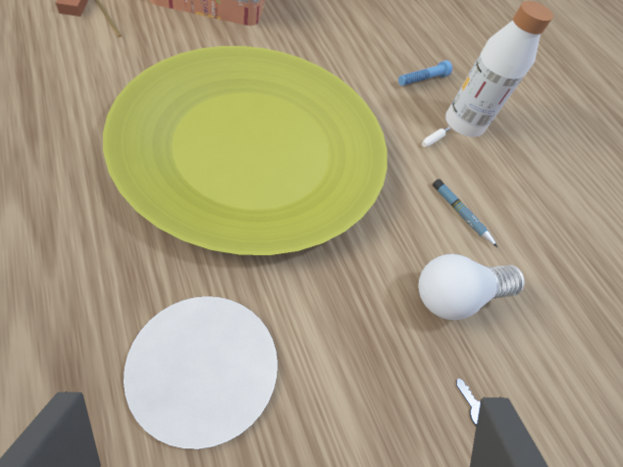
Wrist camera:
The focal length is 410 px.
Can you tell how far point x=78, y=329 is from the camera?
11.4 inches
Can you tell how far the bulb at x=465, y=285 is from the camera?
11.9 inches
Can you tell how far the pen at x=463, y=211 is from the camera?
15.6 inches
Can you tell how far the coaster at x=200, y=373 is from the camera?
11.2 inches
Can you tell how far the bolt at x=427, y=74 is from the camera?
19.4 inches
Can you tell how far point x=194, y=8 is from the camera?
19.4 inches
